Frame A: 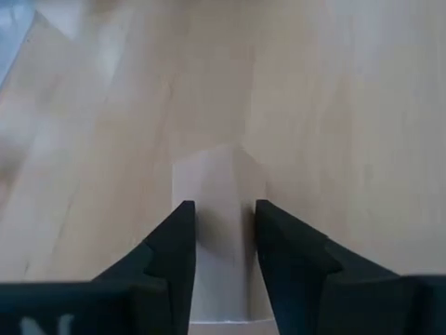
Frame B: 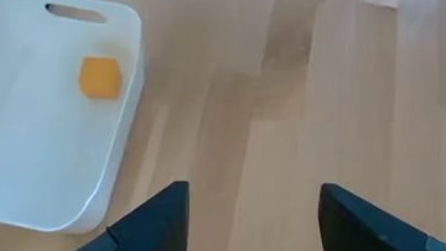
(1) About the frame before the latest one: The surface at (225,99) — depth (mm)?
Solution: about 154 mm
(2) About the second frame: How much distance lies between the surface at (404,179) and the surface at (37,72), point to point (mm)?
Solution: about 384 mm
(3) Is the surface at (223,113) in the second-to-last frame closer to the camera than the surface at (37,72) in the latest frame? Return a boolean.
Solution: true
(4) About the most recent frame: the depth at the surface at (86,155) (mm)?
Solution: about 382 mm
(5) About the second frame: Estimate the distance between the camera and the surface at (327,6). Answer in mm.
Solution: about 466 mm
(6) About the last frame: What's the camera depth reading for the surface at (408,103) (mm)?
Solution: about 420 mm
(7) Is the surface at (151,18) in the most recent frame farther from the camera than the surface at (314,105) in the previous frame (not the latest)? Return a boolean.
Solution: true
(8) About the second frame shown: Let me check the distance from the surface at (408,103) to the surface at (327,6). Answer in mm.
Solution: about 143 mm
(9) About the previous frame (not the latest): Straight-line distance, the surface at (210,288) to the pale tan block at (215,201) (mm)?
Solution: about 28 mm
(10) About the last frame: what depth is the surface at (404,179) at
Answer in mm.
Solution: about 387 mm
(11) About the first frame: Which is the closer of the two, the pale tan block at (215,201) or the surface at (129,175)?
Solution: the pale tan block at (215,201)
